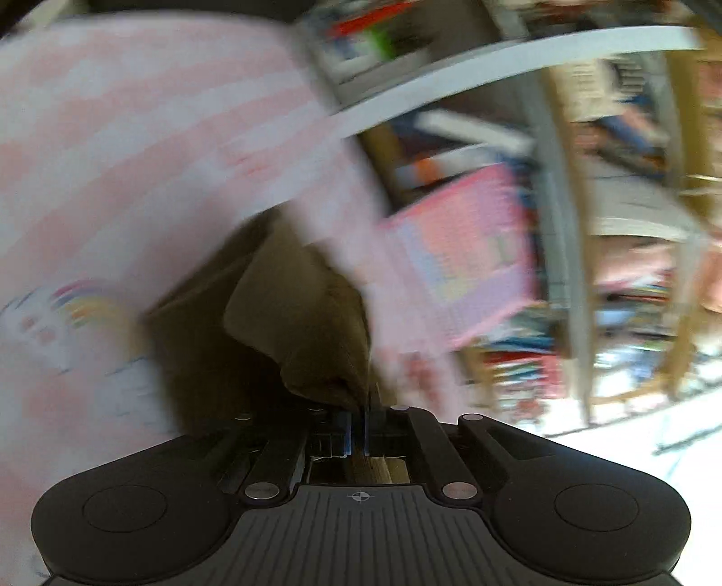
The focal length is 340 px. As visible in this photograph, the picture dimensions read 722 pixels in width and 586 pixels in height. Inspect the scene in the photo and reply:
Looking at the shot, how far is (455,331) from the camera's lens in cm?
62.4

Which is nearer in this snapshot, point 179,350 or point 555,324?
point 179,350

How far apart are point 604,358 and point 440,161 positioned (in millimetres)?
558

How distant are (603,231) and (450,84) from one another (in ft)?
1.078

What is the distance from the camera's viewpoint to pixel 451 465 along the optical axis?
0.225 ft

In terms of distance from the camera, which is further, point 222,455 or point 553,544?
point 222,455

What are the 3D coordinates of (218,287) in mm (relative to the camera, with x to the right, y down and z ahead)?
(-67, -11, 147)

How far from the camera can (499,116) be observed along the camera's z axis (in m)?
0.436

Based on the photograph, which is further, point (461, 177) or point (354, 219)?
point (461, 177)

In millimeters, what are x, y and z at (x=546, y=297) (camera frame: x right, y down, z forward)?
(363, -28, 595)

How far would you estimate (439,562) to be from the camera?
4.1 centimetres

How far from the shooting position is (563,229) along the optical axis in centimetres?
58.3

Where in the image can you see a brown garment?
[298,315]

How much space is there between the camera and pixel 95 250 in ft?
0.409

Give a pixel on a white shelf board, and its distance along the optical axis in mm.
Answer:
(519, 63), 320 mm

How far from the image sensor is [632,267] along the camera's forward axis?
0.466m

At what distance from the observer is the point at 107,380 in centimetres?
12.0

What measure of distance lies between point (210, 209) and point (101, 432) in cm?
15.3

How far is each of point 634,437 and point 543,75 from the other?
103.6 centimetres
